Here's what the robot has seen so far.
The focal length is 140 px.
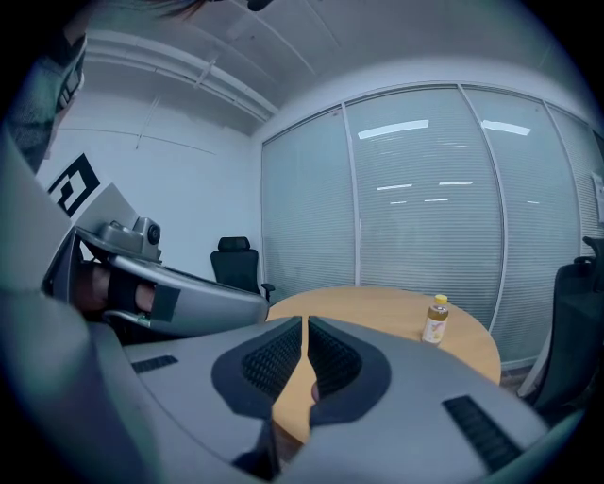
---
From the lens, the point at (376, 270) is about 38.6 inches away.
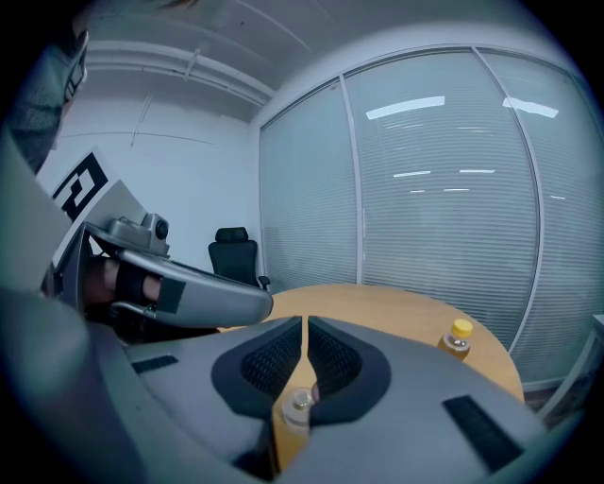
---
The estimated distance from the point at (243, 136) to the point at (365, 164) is 63.7 inches.
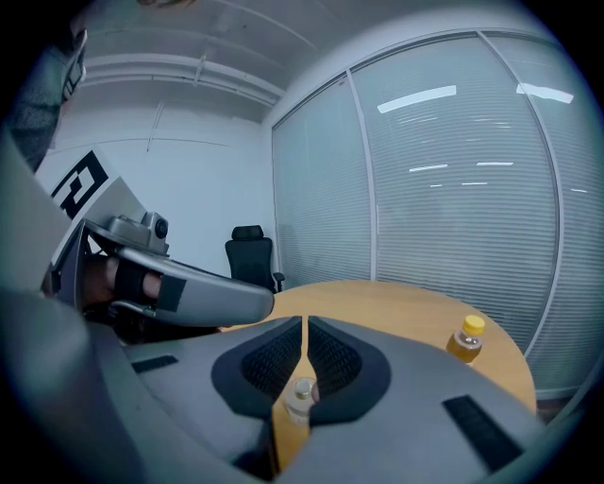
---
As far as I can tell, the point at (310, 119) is 40.0 inches from the camera.
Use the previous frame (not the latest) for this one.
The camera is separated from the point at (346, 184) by 34.2 inches.
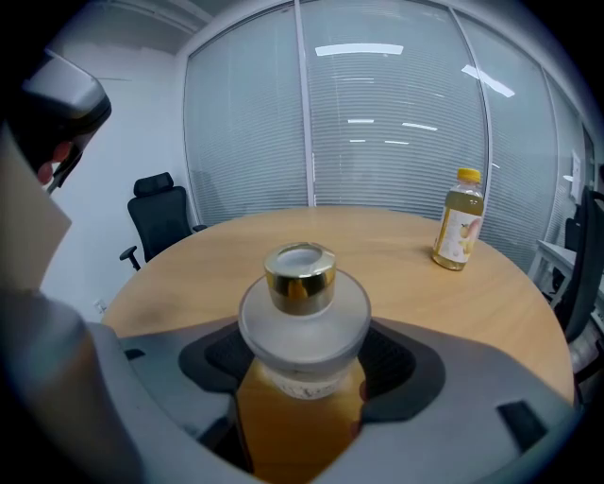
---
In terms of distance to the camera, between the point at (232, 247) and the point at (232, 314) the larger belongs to the point at (232, 247).
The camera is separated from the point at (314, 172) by 29.4 inches.
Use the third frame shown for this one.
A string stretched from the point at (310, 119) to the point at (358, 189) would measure 32.4 inches.
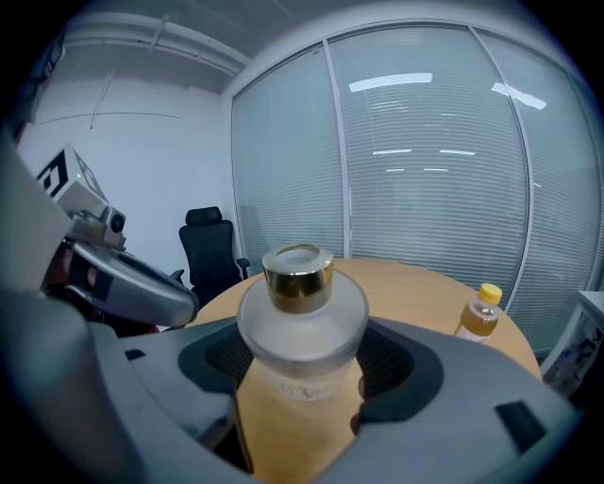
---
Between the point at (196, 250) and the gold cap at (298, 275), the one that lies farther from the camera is the point at (196, 250).
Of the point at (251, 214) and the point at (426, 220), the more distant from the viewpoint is the point at (251, 214).
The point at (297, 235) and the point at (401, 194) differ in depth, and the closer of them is the point at (401, 194).
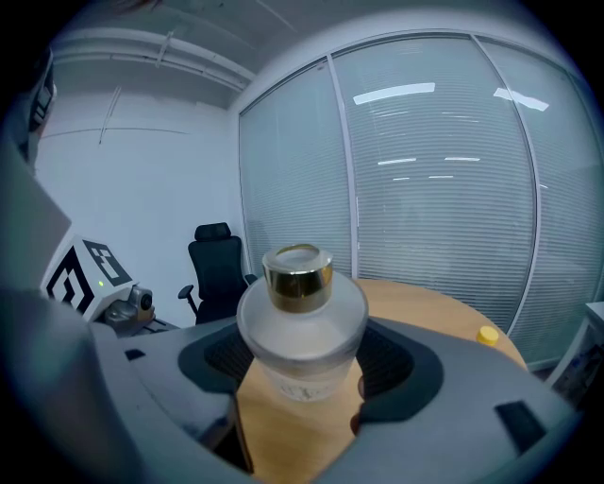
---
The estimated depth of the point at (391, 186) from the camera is 25.1 inches.
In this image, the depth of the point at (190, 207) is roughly 44.4 inches.
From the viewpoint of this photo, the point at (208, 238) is 48.3 inches away.
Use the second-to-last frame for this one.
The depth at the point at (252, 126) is 38.1 inches.
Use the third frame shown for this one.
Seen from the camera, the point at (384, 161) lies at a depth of 27.7 inches.
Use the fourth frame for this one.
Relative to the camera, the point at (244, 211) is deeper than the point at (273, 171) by 6.9 inches.
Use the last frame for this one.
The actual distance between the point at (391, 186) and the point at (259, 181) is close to 39.9 inches.
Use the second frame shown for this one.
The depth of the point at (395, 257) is 28.9 inches.
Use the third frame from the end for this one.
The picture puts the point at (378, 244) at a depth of 11.3 inches.
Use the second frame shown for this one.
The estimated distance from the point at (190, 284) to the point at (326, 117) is 51.9 inches.
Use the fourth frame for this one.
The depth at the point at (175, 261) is 10.4 inches.
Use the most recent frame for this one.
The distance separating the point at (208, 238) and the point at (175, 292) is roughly 24.5 inches.
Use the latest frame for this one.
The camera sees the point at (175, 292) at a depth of 41.3 inches.
